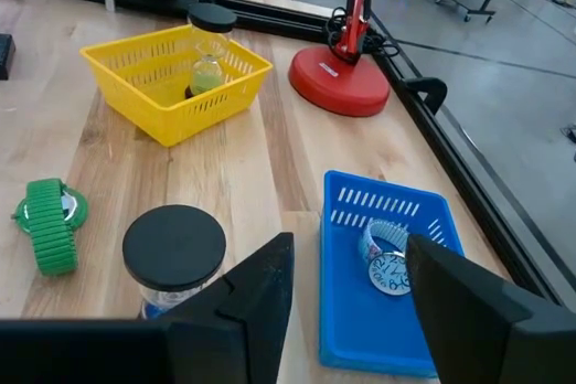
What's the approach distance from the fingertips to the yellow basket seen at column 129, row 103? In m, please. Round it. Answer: Approx. 0.24 m.
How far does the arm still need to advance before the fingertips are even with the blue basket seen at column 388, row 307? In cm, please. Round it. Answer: The blue basket seen at column 388, row 307 is 14 cm ahead.
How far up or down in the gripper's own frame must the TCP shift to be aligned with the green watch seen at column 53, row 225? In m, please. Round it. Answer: Move the gripper 0.04 m down.
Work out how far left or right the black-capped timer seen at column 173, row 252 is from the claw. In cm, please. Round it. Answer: Around 8 cm to the left.
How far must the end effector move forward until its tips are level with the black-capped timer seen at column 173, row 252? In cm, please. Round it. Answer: About 5 cm.
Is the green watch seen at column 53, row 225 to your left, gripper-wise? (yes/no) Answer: Yes.
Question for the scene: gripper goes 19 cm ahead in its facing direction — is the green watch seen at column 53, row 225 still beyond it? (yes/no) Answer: No.
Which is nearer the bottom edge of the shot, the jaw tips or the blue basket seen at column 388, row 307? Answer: The blue basket seen at column 388, row 307 is closer to the bottom edge than the jaw tips.
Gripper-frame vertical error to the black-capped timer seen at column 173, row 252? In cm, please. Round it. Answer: Go 3 cm down.
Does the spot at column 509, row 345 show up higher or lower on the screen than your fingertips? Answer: The spot at column 509, row 345 is lower in the photo.
